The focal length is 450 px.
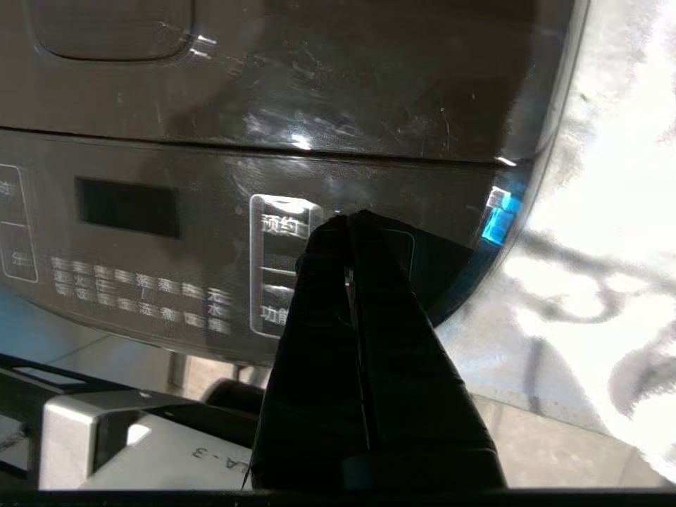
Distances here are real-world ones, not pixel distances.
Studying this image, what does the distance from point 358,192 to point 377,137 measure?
15 mm

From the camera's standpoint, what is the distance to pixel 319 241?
0.12 m

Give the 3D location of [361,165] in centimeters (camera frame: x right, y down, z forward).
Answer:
(0.6, -2.2, 11.6)

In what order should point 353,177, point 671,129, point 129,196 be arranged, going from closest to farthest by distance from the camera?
point 353,177, point 129,196, point 671,129

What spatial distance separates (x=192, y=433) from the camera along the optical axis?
1.180 ft

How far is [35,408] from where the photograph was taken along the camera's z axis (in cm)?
39.3

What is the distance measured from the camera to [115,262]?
152 millimetres

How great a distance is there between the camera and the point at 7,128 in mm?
146

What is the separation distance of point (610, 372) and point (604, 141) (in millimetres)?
136

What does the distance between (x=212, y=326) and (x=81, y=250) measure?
0.06m

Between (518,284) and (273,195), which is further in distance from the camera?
(518,284)

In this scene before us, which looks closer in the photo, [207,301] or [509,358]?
[207,301]

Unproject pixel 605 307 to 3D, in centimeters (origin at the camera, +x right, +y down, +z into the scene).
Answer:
(15.4, 3.1, 27.0)

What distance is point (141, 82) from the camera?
0.402 feet

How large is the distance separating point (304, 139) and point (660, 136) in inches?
8.70

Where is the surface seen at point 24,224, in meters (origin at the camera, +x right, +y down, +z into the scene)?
(-0.116, -0.011, 0.160)

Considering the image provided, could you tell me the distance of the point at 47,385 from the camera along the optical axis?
394mm

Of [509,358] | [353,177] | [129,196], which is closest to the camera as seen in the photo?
[353,177]

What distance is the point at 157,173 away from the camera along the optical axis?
0.13m

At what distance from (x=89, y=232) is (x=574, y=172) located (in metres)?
0.25

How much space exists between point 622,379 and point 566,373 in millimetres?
29

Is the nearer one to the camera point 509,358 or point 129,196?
point 129,196

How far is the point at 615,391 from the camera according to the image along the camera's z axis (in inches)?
11.12
